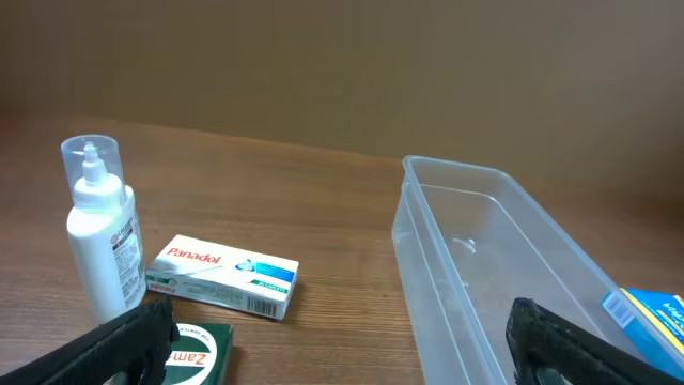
### Tell me whether the bottle at (99, 231) is left or right of the Panadol box at (224, 275) in the image.
left

### What sideways direction in this view does the green box at (197, 353) need to be moved for it to be in line with the gripper?
right

### The green box at (197, 353) won't move. To reach it, does the bottle at (99, 231) go up or down in the image?
down

